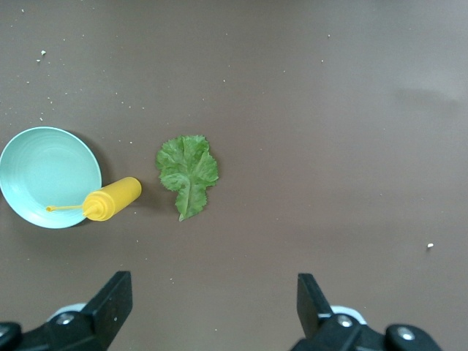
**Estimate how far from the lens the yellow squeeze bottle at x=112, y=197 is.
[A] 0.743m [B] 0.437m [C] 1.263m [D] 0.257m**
[B] 0.437m

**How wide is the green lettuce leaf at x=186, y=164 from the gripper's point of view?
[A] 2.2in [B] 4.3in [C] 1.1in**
[B] 4.3in

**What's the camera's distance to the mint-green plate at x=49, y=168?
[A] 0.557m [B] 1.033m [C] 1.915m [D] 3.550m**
[A] 0.557m

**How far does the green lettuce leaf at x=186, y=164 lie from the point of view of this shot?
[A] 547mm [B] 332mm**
[A] 547mm

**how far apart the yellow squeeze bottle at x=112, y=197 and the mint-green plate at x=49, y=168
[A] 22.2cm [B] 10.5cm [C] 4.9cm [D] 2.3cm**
[A] 22.2cm

